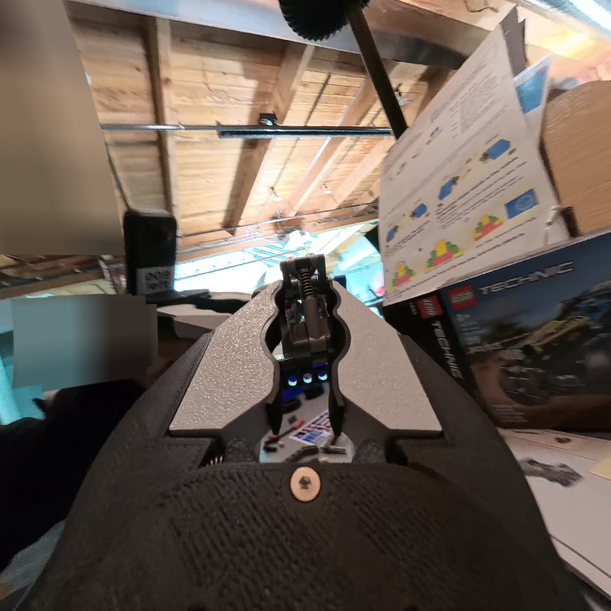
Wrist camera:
proximity winner pixel (592, 41) vs pixel (281, 345) - pixel (281, 345)
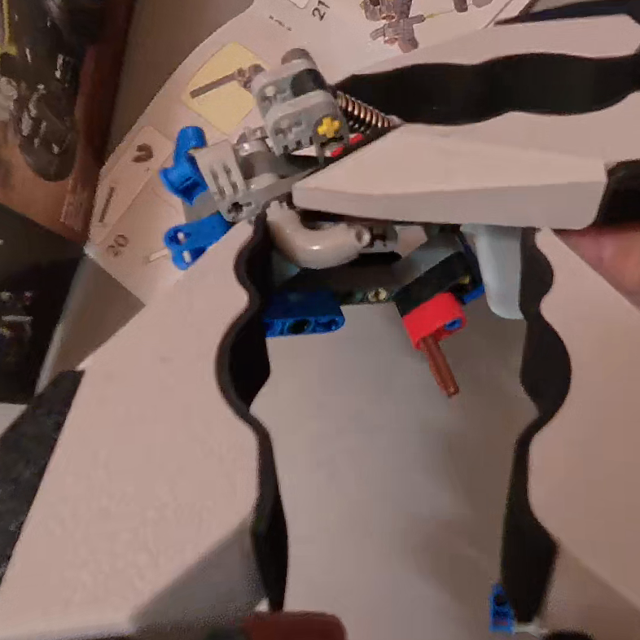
proximity winner pixel (554, 322) vs pixel (588, 246) - pixel (554, 322)
